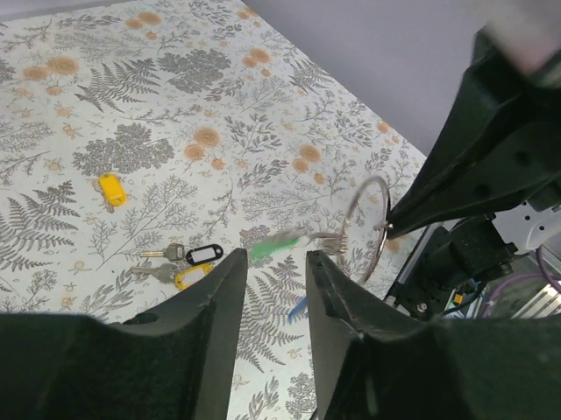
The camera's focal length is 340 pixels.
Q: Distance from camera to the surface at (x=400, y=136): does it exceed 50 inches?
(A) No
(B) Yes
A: A
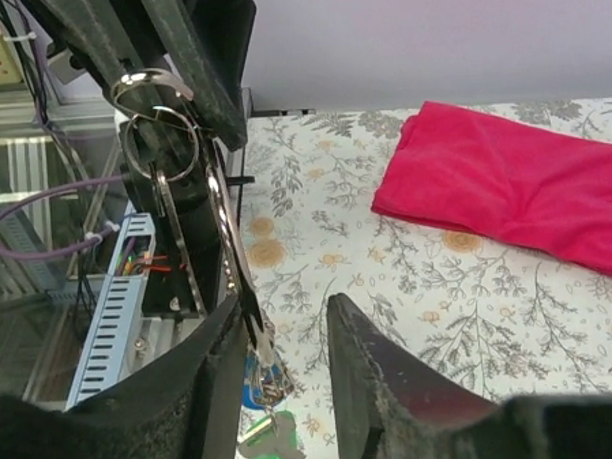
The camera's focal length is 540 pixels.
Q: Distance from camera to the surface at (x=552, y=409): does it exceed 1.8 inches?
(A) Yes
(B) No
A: B
